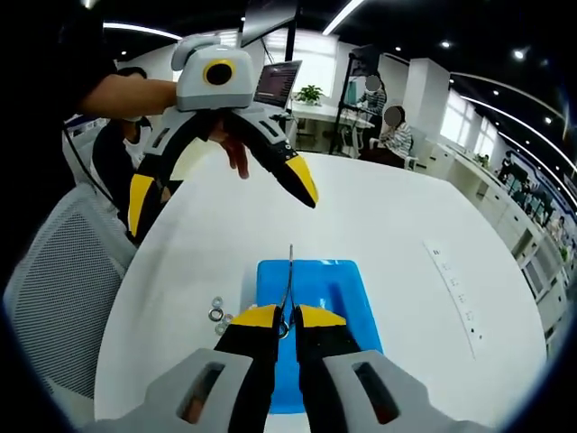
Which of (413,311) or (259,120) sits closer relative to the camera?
(259,120)

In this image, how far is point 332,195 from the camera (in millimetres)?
457

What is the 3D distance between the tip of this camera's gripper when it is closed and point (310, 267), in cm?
10.3

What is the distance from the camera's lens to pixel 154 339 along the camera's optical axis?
6.08 inches

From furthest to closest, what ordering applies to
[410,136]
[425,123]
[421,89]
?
[425,123] > [421,89] > [410,136]

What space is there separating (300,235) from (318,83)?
415.0 cm

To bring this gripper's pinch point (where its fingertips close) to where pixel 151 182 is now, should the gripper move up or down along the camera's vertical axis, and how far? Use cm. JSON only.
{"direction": "up", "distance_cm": 9.0}

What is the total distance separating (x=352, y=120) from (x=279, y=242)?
200.9 cm

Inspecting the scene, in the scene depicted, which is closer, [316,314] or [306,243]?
[316,314]

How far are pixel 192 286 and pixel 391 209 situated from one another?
1.536ft

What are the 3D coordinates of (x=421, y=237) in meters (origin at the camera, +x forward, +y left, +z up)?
(0.368, -0.306, -0.041)

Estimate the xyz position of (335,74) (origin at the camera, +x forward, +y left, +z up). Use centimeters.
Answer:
(310.0, -96.4, 310.1)

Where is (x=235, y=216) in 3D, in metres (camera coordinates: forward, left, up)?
(0.353, 0.104, 0.006)

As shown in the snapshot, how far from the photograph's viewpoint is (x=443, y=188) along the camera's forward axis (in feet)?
2.192

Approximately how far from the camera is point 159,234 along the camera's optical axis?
28.8cm

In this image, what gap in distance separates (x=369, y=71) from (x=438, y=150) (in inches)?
82.58

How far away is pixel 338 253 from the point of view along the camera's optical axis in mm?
313

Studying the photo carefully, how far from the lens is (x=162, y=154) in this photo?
4.89 inches

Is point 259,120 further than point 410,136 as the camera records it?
No

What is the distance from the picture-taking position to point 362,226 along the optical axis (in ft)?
1.231

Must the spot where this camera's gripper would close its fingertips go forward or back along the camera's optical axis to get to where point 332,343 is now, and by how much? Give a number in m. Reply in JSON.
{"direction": "back", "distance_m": 0.059}

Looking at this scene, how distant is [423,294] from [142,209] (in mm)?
389

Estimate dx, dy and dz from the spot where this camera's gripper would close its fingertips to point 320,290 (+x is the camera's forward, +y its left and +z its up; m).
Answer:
(0.123, -0.037, -0.035)

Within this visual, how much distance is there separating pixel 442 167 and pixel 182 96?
336.4cm

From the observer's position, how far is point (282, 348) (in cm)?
18.1

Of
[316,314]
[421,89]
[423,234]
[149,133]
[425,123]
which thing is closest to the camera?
[316,314]

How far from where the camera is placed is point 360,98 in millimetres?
1463
